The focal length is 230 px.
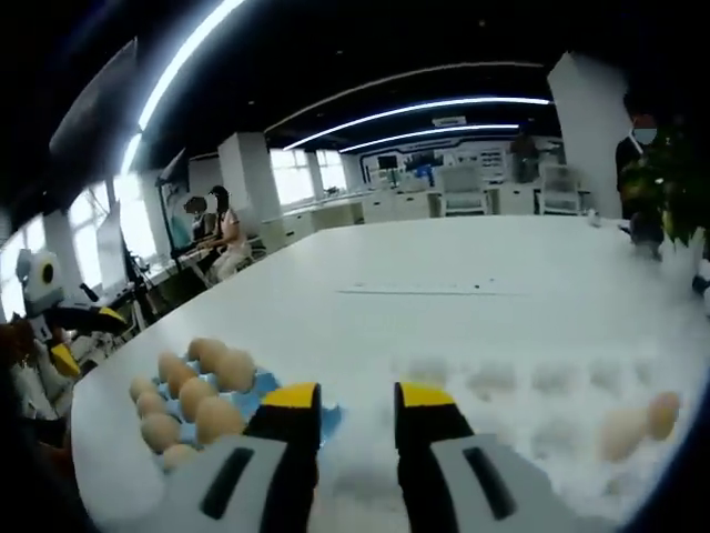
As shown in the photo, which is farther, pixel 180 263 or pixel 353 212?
pixel 353 212

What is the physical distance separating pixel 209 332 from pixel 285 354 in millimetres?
199

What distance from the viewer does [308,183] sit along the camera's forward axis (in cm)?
567.1

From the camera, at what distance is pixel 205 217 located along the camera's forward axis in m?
2.19

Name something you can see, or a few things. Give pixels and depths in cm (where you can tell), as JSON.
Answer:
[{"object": "white tray", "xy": [521, 389], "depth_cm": 14.3}, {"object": "egg tray", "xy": [267, 389]}]

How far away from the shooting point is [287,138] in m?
4.72

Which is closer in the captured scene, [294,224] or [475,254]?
[475,254]

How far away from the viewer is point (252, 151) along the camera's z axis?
11.771ft

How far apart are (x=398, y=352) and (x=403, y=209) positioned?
2392 mm

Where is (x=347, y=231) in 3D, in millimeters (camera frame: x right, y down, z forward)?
(-42, -176, 941)

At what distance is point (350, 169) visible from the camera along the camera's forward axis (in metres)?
6.04

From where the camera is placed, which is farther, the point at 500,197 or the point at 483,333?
the point at 500,197

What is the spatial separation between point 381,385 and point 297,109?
4522 millimetres

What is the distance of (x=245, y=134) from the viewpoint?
11.144 feet

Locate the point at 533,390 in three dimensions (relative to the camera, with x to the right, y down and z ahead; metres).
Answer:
(0.148, 0.098, 0.137)

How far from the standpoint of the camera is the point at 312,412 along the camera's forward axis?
0.08 meters

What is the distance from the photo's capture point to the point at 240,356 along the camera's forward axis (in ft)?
0.60

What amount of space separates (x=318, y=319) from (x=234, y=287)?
36.4cm
